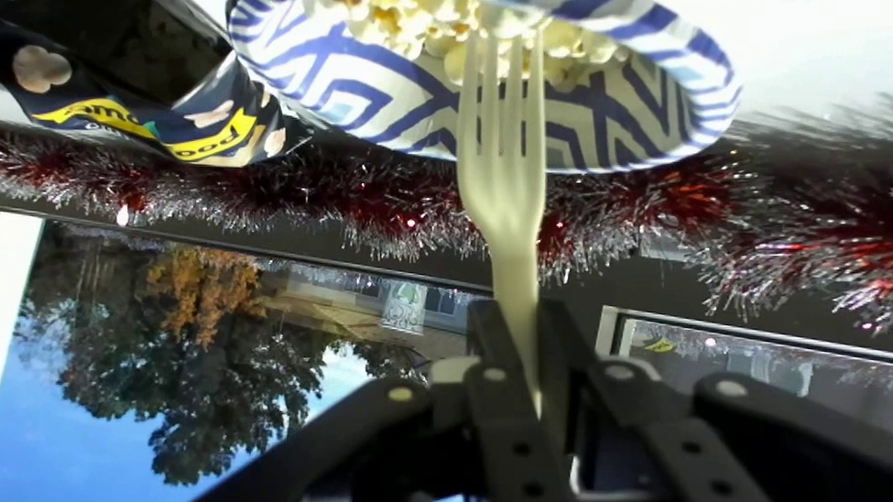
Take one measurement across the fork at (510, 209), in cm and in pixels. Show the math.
Actual size ≈ 1.9 cm
Opposite edges: (466, 211), (543, 209)
Size in the image = √((543 - 466)² + (211 - 209)²) = 77 px
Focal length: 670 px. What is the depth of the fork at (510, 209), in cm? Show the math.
Distance = focal length · actual size / size in the image = 670 · 1.9 / 77 = 16.5 cm
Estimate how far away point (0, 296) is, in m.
1.49
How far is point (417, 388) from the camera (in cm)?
12.0
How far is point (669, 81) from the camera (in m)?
0.20
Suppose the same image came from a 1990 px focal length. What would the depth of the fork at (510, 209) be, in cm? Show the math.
Distance = focal length · actual size / size in the image = 1990 · 1.9 / 77 = 49.1 cm
